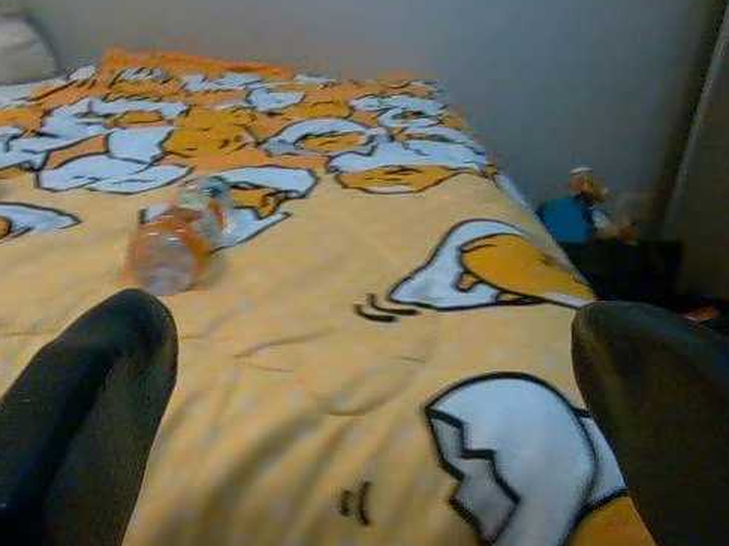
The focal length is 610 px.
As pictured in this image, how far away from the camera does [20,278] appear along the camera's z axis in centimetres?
43.4

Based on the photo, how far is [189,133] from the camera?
2.723ft

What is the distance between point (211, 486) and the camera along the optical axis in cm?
32.9

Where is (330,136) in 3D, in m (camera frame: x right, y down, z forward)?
(-0.049, -0.188, 0.841)

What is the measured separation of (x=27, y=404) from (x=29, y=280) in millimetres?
425

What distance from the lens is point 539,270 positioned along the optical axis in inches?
19.93

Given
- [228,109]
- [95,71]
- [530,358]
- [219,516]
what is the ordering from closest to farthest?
[219,516]
[530,358]
[228,109]
[95,71]

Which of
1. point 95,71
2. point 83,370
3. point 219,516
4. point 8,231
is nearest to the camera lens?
point 83,370

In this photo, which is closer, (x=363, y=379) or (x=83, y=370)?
(x=83, y=370)

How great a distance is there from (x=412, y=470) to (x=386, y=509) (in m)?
0.03

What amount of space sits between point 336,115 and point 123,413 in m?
0.91

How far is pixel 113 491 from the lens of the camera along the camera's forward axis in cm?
7.3

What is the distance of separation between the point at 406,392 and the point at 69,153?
0.58m

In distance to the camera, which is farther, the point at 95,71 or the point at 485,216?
the point at 95,71

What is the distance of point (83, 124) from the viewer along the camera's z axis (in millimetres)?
875

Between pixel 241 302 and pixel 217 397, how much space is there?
8.8 centimetres

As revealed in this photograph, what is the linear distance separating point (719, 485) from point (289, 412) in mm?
299

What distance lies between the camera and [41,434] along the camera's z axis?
59mm

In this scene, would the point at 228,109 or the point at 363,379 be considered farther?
the point at 228,109

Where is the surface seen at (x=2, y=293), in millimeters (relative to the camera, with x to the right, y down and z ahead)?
(-256, 15, 415)

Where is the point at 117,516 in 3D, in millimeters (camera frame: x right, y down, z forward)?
(-31, 31, 75)

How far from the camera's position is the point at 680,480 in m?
0.08

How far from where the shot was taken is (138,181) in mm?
643
